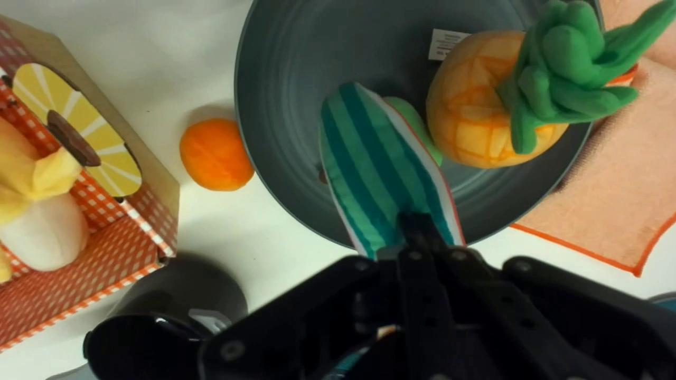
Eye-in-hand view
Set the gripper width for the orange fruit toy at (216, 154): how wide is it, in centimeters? About 4.6 cm.
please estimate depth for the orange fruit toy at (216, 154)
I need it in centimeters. About 27.8 cm.
